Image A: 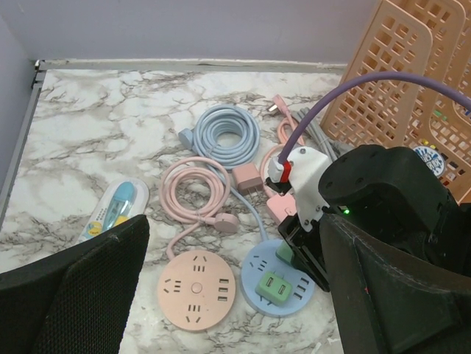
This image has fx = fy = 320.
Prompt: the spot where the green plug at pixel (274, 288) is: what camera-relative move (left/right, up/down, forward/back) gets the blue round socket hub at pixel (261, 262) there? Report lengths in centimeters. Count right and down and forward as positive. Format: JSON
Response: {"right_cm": 1.4, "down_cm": 1.9, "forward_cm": -5.6}

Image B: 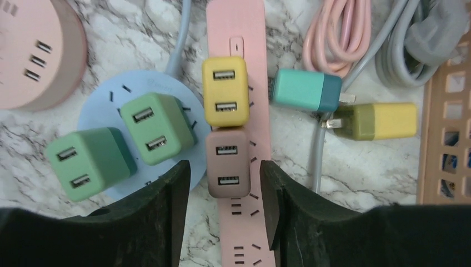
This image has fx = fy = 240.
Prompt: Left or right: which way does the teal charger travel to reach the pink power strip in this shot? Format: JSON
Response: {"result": "left"}

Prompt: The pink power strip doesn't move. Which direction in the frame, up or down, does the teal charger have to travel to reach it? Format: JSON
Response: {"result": "up"}

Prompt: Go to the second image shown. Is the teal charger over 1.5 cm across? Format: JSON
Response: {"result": true}

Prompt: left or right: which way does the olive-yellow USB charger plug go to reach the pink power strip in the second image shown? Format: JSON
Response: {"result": "left"}

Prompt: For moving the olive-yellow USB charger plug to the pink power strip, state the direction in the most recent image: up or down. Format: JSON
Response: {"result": "up"}

